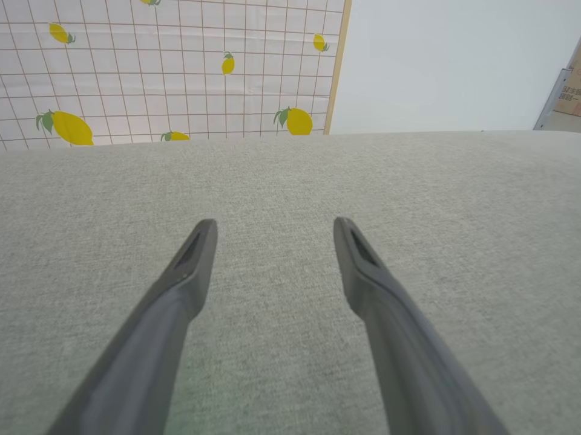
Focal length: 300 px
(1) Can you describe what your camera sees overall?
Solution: Two grey gripper fingers reach over a plain, speckled grey-beige surface with nothing between them. Behind it is a white backdrop with a dark grid and yellow lemons, next to a plain pale panel. Part of a brown, cardboard-like object shows at the upper right edge.
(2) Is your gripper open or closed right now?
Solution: It's open.
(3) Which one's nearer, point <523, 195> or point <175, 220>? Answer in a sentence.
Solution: It's point <175, 220>.
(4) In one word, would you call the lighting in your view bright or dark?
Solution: Bright
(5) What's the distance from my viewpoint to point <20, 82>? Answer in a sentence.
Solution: That's 59 centimetres.
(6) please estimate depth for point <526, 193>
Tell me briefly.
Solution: Estimated at 27 centimetres.
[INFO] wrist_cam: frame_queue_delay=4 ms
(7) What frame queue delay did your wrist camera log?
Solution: The logged frame queue delay was 4 ms.
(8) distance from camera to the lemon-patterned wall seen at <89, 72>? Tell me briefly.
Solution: About 62 centimetres from the camera.
